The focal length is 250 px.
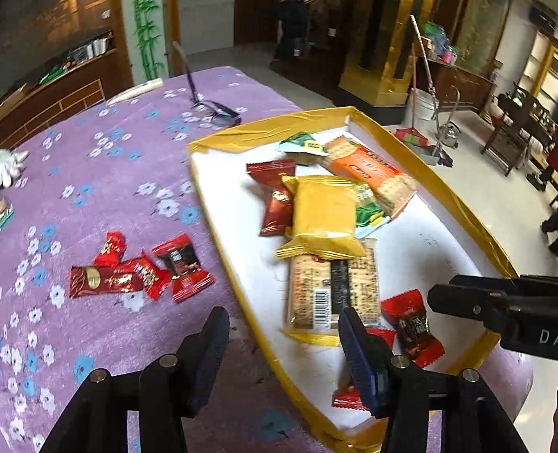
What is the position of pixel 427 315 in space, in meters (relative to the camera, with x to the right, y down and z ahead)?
(0.127, 0.073, 0.177)

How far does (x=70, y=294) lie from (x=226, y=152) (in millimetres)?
233

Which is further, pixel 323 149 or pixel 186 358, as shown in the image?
pixel 323 149

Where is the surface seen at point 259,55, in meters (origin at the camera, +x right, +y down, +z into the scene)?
(-0.315, -2.655, 3.238)

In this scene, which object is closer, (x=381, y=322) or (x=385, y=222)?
(x=381, y=322)

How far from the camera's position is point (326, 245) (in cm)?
17.8

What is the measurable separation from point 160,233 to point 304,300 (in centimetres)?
15.7

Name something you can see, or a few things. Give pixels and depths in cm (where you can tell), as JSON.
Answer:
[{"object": "clear cracker pack", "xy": [336, 288]}, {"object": "yellow packet", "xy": [324, 218], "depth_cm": 18.1}, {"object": "orange cracker pack", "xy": [369, 169], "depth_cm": 26.0}, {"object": "white glove", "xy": [5, 165]}, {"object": "red candy", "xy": [410, 328], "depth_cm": 16.0}]

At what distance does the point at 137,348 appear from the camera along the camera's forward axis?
16.0 centimetres

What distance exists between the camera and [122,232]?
22.9 centimetres

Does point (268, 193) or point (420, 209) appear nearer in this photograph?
point (268, 193)

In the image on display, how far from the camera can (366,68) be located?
5.423 feet

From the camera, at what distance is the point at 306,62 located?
8.207ft

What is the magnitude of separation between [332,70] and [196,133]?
8.321ft

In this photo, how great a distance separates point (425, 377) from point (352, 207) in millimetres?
147

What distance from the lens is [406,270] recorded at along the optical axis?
20.6cm

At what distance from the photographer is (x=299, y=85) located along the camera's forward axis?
2417mm

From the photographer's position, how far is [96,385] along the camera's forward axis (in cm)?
5.3
